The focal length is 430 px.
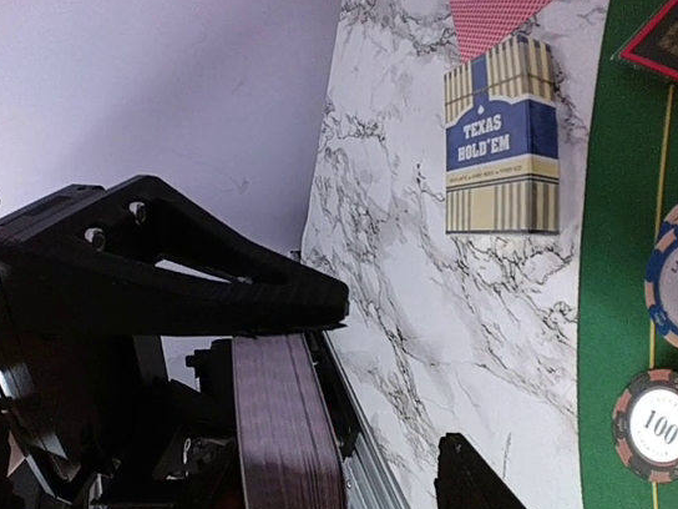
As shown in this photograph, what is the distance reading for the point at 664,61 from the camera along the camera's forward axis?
104 mm

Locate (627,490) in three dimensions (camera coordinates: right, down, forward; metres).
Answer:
(0.111, 0.092, 0.123)

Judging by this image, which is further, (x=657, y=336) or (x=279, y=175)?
(x=279, y=175)

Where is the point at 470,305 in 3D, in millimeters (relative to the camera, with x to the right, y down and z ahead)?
(74, 29, 234)

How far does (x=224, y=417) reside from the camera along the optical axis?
0.153 m

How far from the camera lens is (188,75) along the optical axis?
18.59 inches

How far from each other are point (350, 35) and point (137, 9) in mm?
256

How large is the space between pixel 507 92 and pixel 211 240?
0.143 m

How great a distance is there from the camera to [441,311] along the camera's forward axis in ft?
0.858

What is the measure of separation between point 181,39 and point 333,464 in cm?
51.4

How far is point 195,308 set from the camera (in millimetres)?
88

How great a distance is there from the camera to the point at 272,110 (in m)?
0.522

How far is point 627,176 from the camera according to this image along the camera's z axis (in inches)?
5.30

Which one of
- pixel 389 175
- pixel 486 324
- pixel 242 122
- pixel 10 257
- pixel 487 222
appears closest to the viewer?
pixel 10 257

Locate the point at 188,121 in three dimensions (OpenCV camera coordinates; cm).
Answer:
(-19.0, -16.7, 50.3)

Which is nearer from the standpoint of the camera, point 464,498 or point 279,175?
point 464,498

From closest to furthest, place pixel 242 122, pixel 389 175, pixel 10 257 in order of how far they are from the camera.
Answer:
pixel 10 257 < pixel 389 175 < pixel 242 122

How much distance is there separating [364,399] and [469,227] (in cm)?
22.4

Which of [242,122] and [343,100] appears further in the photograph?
[242,122]

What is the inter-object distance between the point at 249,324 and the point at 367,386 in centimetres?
29.8

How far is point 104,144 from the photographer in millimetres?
487

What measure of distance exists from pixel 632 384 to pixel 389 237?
228 mm

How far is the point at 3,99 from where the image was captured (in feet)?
1.336
